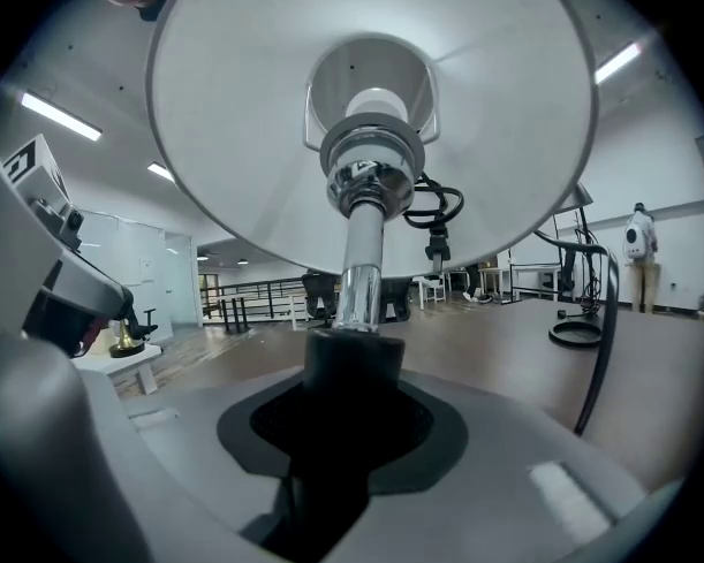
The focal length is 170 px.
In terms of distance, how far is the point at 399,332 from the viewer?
49.5 centimetres

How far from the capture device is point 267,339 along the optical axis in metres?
0.522

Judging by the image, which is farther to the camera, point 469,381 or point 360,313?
point 469,381

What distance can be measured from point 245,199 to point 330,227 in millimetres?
77

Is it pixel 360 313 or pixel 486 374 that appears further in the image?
pixel 486 374

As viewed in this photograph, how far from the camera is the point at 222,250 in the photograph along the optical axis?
409.8cm

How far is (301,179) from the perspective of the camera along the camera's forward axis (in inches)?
5.40

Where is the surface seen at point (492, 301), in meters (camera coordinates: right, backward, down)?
(3.043, -3.174, 0.421)

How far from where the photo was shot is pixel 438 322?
52.9 cm

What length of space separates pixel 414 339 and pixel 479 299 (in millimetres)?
4118

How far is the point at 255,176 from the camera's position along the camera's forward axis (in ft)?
0.401

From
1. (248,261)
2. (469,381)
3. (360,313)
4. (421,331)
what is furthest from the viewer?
(248,261)

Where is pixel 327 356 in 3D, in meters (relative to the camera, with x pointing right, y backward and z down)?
(-0.009, -0.064, 0.029)

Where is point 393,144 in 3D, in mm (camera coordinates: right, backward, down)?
(25, -88, -83)

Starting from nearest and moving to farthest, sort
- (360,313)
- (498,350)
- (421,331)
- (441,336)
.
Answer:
(360,313), (498,350), (441,336), (421,331)

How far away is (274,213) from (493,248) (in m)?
0.203

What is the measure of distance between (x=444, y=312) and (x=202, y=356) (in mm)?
4063

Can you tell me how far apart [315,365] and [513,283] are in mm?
4246

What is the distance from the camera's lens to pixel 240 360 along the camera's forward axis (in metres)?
0.358

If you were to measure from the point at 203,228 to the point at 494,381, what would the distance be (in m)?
5.137

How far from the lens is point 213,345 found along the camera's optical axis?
218.8 centimetres

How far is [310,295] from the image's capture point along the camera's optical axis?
2.392 metres

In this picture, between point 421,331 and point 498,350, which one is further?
point 421,331
